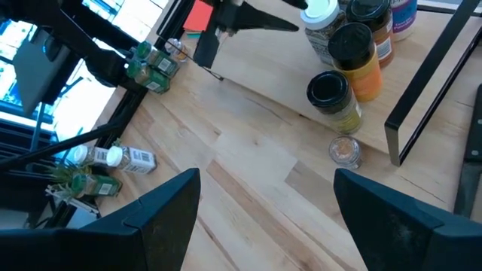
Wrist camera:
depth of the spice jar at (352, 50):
25.2cm
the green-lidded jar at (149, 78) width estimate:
4.9cm
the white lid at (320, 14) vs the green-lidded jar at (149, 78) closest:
The white lid
